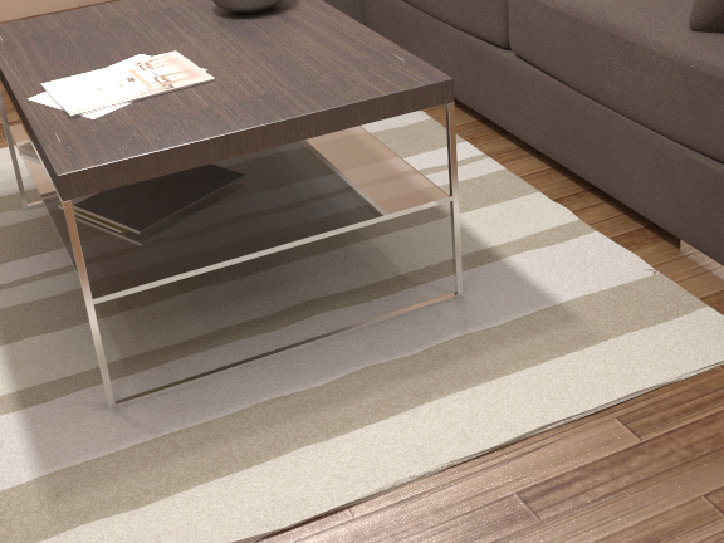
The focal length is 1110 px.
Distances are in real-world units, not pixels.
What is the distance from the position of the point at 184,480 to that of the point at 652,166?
4.46ft

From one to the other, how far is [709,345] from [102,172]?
1.33 m

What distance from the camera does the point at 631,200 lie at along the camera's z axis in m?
2.85

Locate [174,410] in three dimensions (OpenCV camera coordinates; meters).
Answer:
(-0.40, 0.29, 2.37)

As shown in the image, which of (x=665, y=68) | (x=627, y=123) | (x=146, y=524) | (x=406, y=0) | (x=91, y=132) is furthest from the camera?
(x=406, y=0)

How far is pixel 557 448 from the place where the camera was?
2178 millimetres

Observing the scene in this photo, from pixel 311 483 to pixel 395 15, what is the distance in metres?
2.16

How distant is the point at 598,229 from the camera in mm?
2902

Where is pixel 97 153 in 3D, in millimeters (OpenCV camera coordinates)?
(-520, -231, 2177)

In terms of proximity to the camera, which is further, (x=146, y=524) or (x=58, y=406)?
(x=58, y=406)

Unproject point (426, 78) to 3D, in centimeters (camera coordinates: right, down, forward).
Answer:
(14, -42, 239)

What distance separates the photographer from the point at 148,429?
231 centimetres

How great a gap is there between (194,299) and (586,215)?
3.47ft

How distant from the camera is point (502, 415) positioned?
2264 millimetres

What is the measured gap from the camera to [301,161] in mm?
2765

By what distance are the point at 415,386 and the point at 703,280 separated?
783 mm

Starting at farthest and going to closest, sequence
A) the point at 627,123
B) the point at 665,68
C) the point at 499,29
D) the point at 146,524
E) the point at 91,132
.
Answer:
1. the point at 499,29
2. the point at 627,123
3. the point at 665,68
4. the point at 91,132
5. the point at 146,524

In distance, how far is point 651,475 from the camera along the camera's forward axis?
6.86 ft

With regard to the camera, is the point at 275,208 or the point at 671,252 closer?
the point at 275,208

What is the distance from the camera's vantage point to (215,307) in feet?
8.88

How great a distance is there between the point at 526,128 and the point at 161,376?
1361mm

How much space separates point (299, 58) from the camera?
8.42 ft

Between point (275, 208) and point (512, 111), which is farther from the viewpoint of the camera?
point (512, 111)
